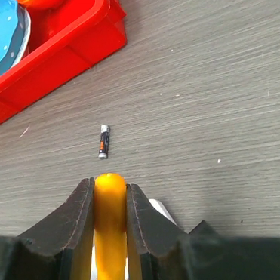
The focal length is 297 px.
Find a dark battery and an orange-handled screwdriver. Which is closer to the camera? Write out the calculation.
Dark battery: at (103, 141), depth ≈ 35.1 cm
Orange-handled screwdriver: at (110, 229), depth ≈ 13.5 cm
Comparison: 13.5 < 35.1
Closer to the camera: orange-handled screwdriver
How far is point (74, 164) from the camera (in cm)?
37.9
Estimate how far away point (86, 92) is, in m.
0.411
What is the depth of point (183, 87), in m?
0.322
